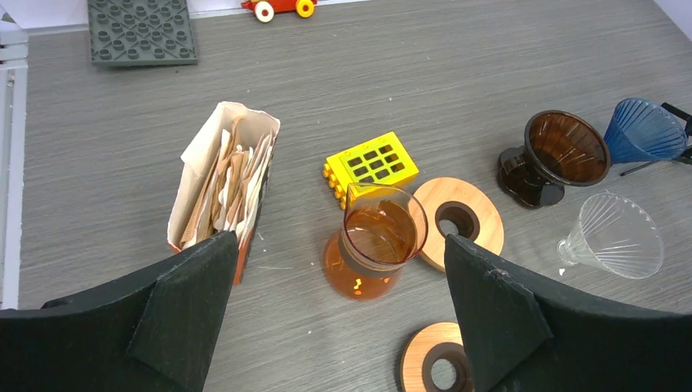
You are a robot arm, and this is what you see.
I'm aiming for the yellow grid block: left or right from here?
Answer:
right
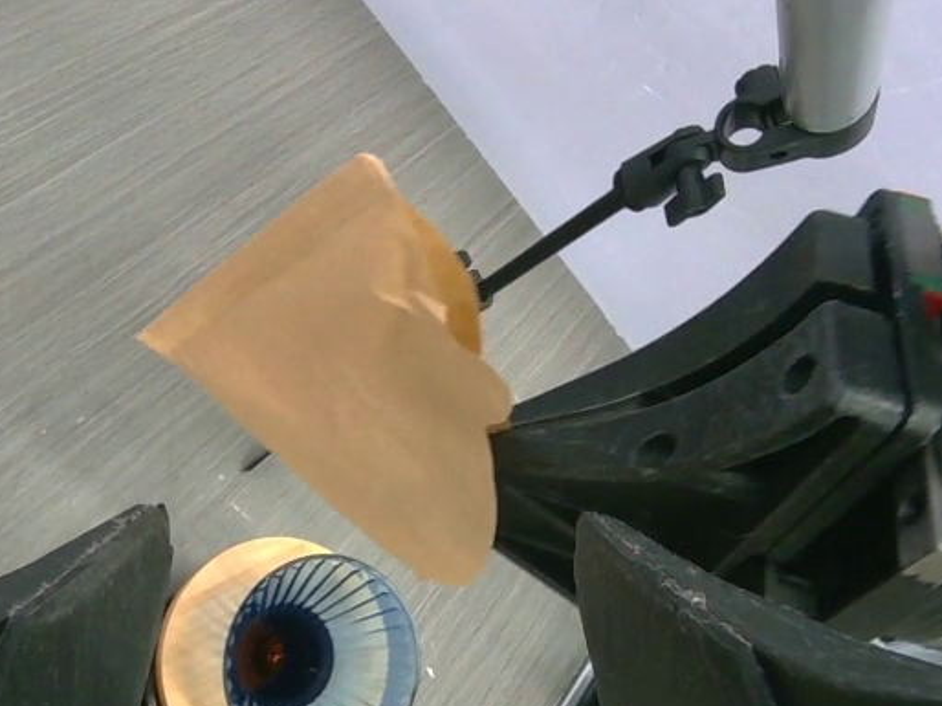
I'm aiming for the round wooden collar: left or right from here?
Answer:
left
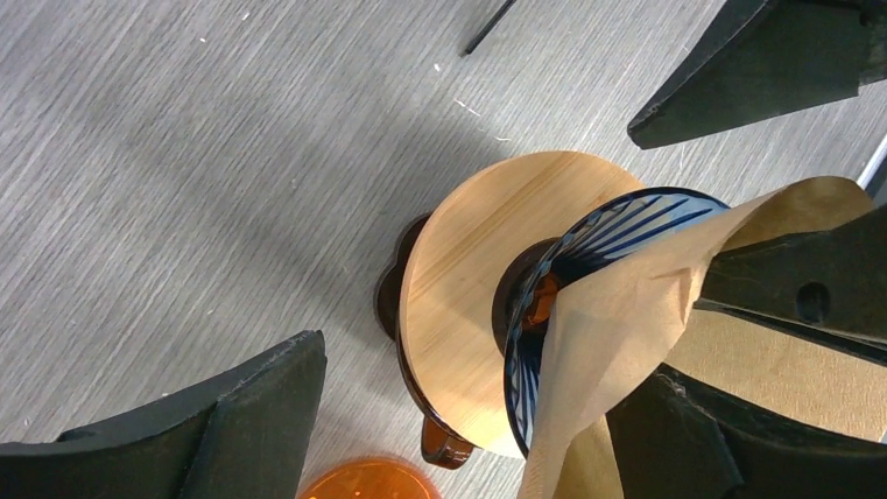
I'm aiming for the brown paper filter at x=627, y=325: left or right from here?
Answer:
right
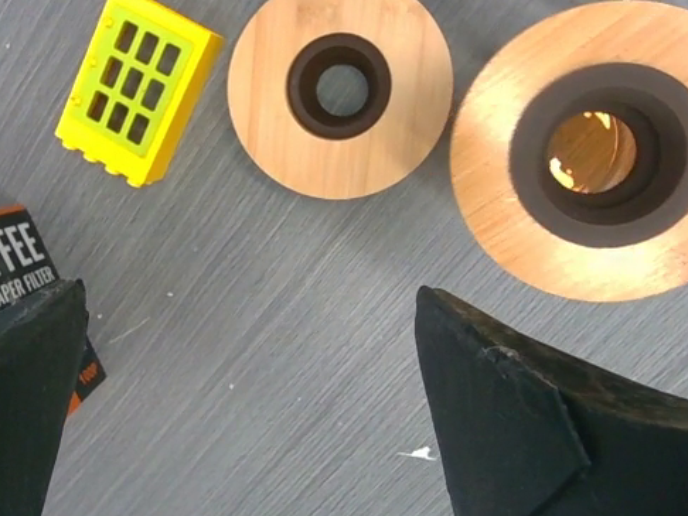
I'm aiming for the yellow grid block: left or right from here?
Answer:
left
